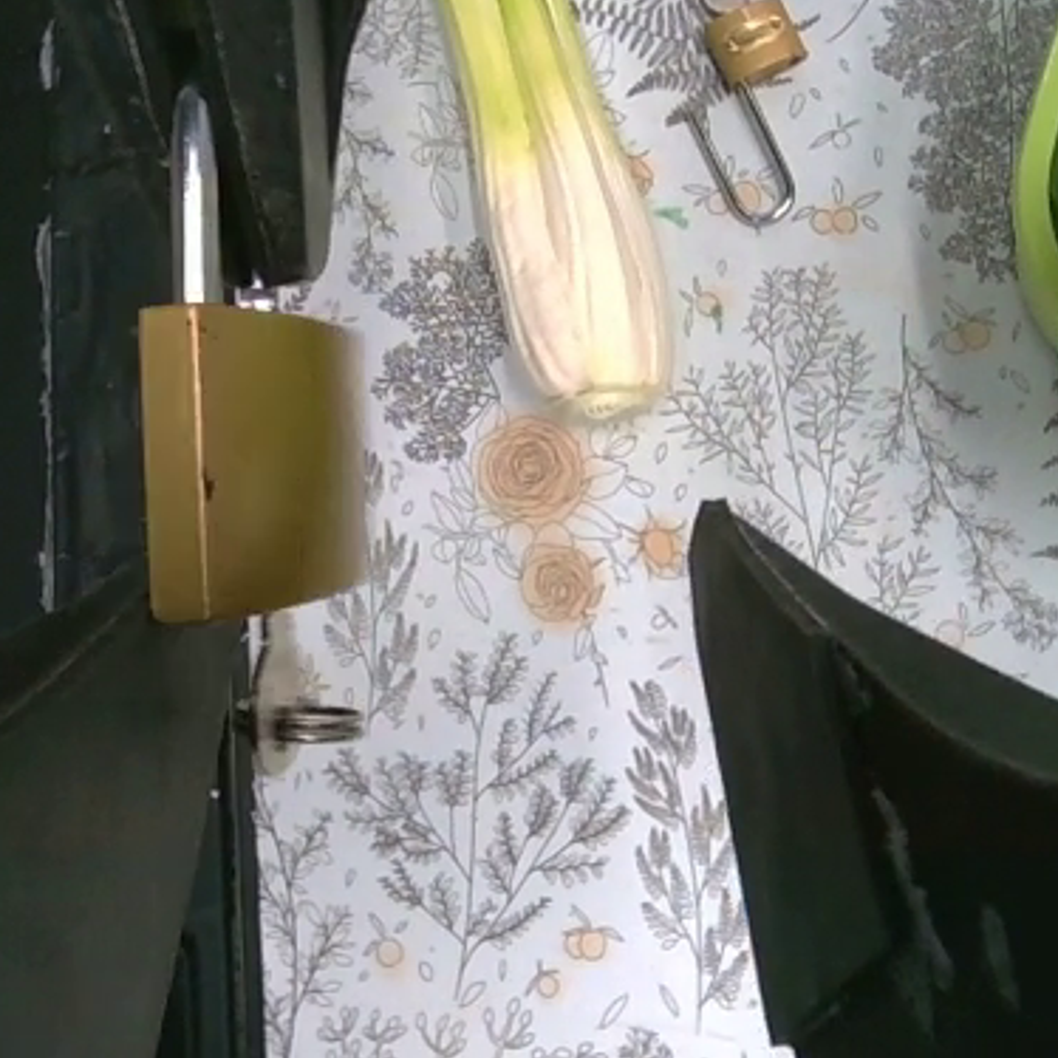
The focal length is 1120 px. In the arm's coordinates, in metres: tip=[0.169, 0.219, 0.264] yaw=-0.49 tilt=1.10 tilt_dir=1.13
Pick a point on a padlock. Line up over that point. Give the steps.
Padlock: pixel (247, 462)
Where the gripper would land: (557, 604)
Offset right in the picture: about -0.017 m
Offset up in the picture: about 0.004 m
Picture right, in the arm's axes = (cos(yaw), sin(yaw)) = (cos(-0.49), sin(-0.49)) = (0.882, -0.471)
Picture up, in the arm's axes = (-sin(yaw), cos(yaw)) = (0.471, 0.882)
Move = offset right * picture right + offset up * picture up = -0.017 * (0.882, -0.471) + 0.004 * (0.471, 0.882) = (-0.013, 0.012) m
Target = tip + move = (0.169, 0.219) + (-0.013, 0.012) = (0.156, 0.231) m
Length of the move = sqrt((-0.013)^2 + 0.012^2) = 0.018 m
Lined up before the move (within 0.02 m)? 0.018 < 0.02, so yes
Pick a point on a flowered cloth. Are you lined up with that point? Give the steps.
Flowered cloth: pixel (861, 425)
Where the gripper would land: (557, 604)
Offset right in the picture: about 0.108 m
Offset up in the picture: about 0.061 m
Picture right, in the arm's axes = (cos(yaw), sin(yaw)) = (cos(-0.49), sin(-0.49)) = (0.882, -0.471)
Picture up, in the arm's axes = (-sin(yaw), cos(yaw)) = (0.471, 0.882)
Move = offset right * picture right + offset up * picture up = 0.108 * (0.882, -0.471) + 0.061 * (0.471, 0.882) = (0.124, 0.003) m
Target = tip + move = (0.169, 0.219) + (0.124, 0.003) = (0.293, 0.222) m
Length of the move = sqrt(0.124^2 + 0.003^2) = 0.124 m
Lined up (within 0.02 m)? 0.124 >= 0.02, so no
